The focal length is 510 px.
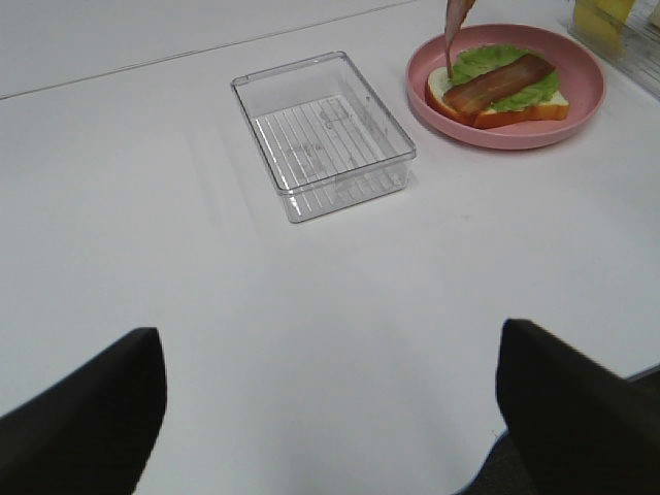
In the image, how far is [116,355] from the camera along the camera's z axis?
3.95 inches

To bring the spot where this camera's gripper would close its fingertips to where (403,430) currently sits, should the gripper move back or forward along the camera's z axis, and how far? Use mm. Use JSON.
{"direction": "forward", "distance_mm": 227}

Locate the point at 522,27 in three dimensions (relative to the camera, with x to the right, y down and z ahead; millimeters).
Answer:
(231, -236, 612)

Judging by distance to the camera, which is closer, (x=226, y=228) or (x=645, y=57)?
(x=226, y=228)

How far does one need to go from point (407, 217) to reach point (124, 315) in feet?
0.856

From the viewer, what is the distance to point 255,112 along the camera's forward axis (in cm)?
58.5

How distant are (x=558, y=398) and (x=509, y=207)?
1.321 ft

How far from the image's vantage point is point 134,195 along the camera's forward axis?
1.691ft

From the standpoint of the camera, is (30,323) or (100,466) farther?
(30,323)

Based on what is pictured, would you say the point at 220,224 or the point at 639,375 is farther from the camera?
the point at 220,224

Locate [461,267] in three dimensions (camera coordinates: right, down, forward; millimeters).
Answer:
(113, 36, 433)

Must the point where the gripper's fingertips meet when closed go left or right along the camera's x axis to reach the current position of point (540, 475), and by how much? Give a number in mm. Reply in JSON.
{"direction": "right", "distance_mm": 42}

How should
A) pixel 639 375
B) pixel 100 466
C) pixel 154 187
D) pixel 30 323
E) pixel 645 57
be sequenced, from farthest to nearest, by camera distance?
pixel 645 57
pixel 154 187
pixel 30 323
pixel 639 375
pixel 100 466

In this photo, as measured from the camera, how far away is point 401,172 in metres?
0.479

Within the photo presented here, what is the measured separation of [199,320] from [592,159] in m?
0.404

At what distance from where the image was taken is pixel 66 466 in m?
0.078

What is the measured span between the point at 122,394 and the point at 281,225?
381mm

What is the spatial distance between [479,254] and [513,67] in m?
0.238

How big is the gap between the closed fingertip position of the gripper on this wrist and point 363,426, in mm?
255

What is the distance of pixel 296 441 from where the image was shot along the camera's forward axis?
34.7 centimetres

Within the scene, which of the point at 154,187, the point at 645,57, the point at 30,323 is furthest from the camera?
the point at 645,57

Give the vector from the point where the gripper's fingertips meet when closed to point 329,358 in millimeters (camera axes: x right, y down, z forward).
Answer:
(1, 69, 265)

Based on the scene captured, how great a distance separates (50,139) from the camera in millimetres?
583

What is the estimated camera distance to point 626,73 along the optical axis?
0.593m

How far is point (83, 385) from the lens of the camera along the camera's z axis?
90 millimetres

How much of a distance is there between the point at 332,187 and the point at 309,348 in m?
0.147

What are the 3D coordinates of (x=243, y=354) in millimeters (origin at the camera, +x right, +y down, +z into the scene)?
(-65, 99, 392)
